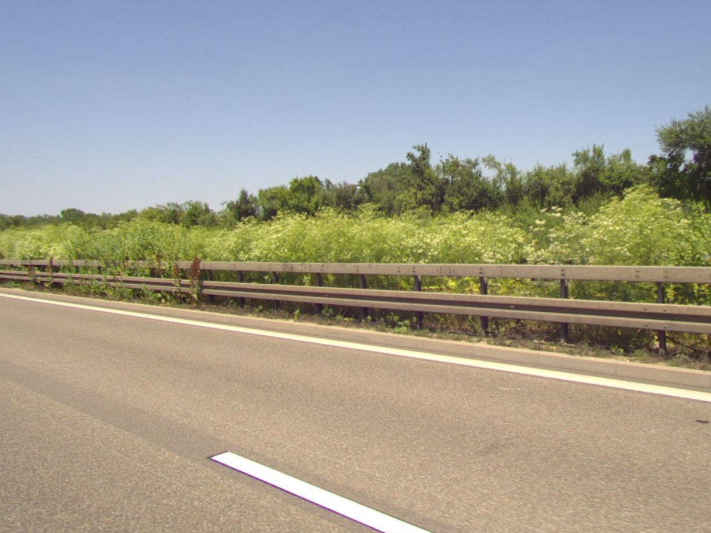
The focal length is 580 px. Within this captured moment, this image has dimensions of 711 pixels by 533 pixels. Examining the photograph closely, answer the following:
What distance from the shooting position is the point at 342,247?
36.5 ft

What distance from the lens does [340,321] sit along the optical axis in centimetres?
1065

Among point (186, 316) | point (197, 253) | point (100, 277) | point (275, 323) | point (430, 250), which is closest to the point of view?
point (430, 250)

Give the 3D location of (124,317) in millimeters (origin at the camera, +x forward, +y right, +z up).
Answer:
(14174, -5267, -1133)

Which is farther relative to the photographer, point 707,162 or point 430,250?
point 707,162

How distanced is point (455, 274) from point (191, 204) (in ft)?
220

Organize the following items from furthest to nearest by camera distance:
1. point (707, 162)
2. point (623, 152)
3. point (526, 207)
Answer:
point (526, 207), point (623, 152), point (707, 162)

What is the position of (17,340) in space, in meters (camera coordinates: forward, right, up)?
(11.00, -5.85, -1.24)

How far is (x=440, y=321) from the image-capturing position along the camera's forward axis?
1026cm

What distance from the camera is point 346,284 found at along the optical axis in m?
11.0

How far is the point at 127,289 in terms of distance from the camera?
16792 millimetres

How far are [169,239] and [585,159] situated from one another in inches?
1003

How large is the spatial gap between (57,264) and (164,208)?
54.6m

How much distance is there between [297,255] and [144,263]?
21.7ft

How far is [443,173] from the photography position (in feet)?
140

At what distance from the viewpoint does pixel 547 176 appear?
35.5m

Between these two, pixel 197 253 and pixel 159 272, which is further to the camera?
pixel 159 272

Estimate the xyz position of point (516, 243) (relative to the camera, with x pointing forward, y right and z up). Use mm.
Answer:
(10301, 2927, 410)

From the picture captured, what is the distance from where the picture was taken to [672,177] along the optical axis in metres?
30.0

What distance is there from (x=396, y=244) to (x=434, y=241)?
0.68 meters

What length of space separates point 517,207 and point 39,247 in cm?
2713

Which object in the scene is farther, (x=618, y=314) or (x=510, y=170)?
(x=510, y=170)

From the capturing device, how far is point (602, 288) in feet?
28.2
